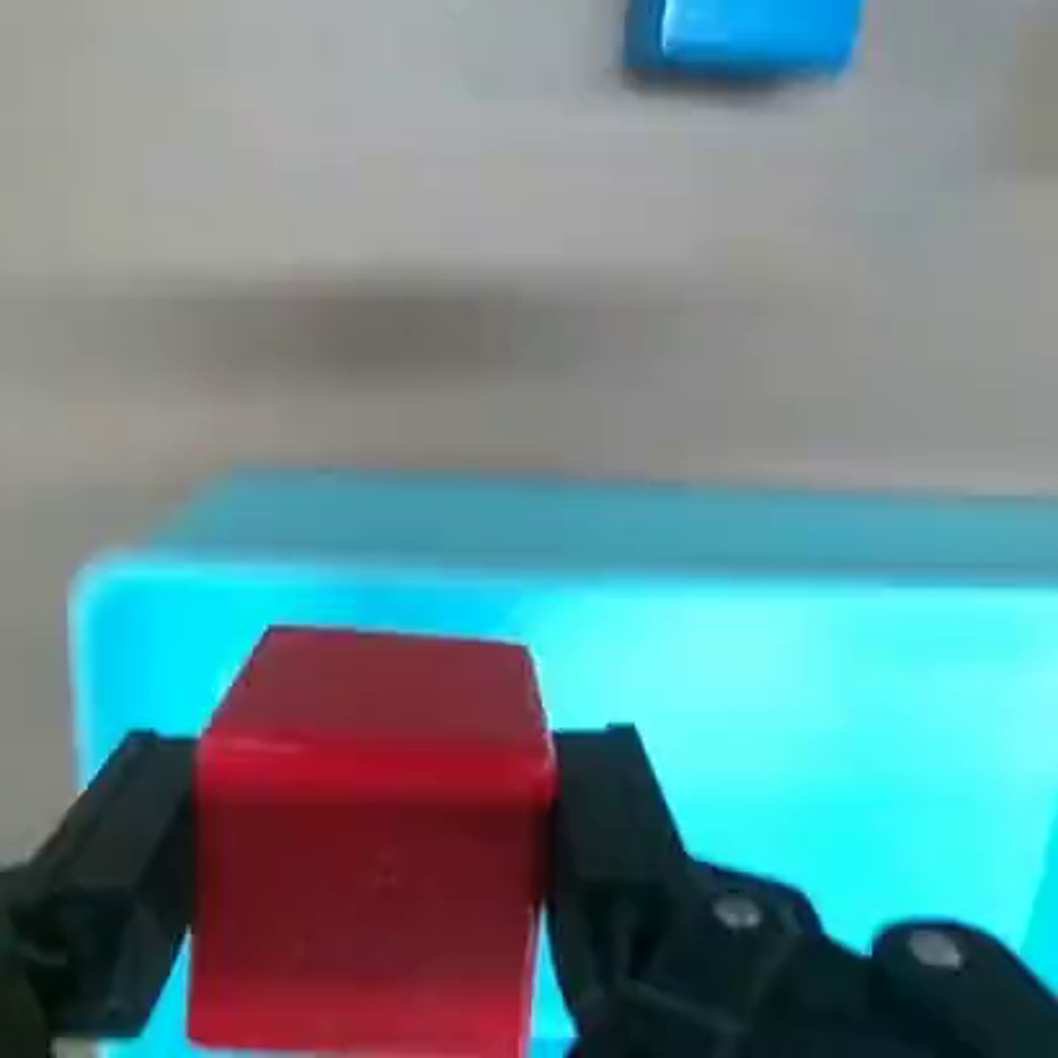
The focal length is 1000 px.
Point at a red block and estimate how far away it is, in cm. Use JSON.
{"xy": [372, 767], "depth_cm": 11.8}
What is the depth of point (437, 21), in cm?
28.3
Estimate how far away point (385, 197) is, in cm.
29.6
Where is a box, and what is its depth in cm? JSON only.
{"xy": [981, 710], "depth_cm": 34.4}
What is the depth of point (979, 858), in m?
0.359
